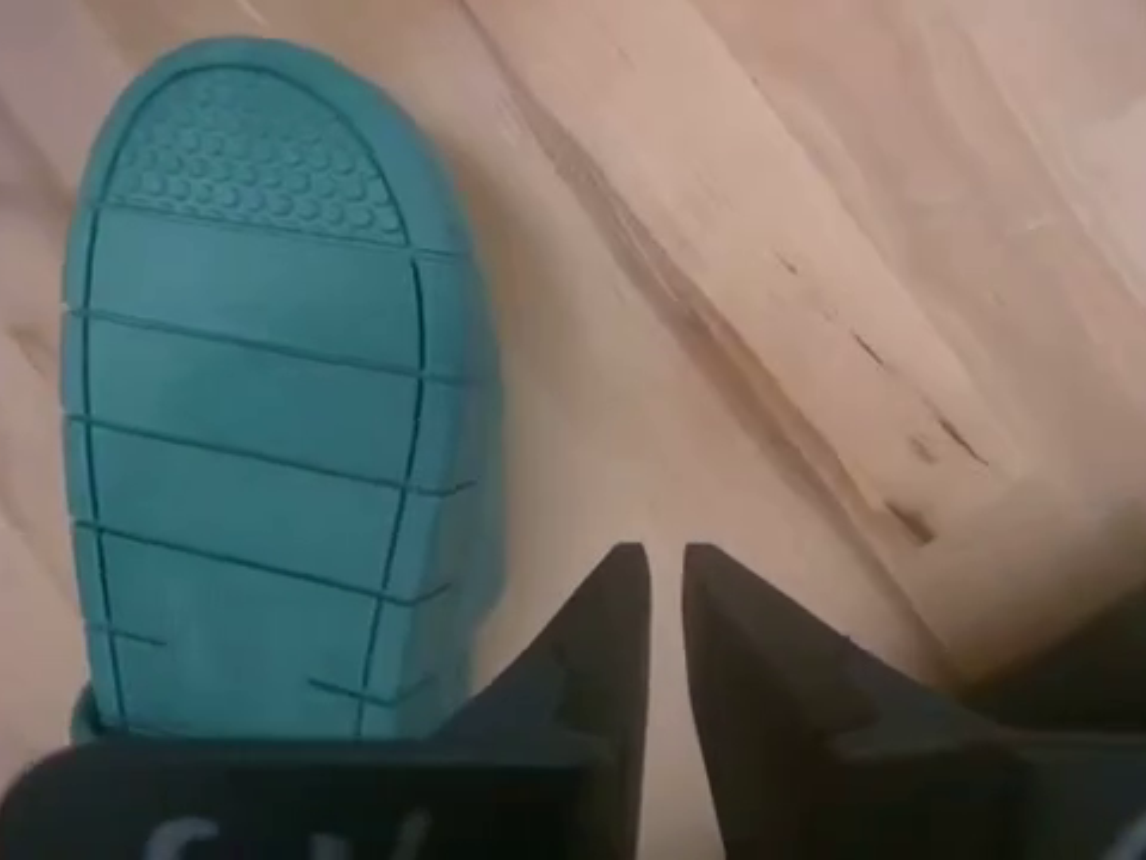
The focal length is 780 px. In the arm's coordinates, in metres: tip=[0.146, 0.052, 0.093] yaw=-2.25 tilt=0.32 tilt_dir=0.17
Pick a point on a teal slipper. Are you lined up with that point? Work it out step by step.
Teal slipper: at (280, 392)
Going straight down, the gripper lands at: (738, 442)
Gap right in the picture ≈ -0.098 m
Gap up in the picture ≈ 0.018 m
Picture right, in the arm's axes = (cos(yaw), sin(yaw)) = (cos(-2.25), sin(-2.25)) = (-0.628, -0.778)
Picture up, in the arm's axes = (-sin(yaw), cos(yaw)) = (0.778, -0.628)
Move = gap right · picture right + gap up · picture up = -0.098 · (-0.628, -0.778) + 0.018 · (0.778, -0.628) = (0.076, 0.065) m
Target = tip + move = (0.146, 0.052) + (0.076, 0.065) = (0.222, 0.117) m
Length of the move = √(0.076² + 0.065²) = 0.100 m
Lined up (within 0.02 m)? 0.100 ≥ 0.02, so no
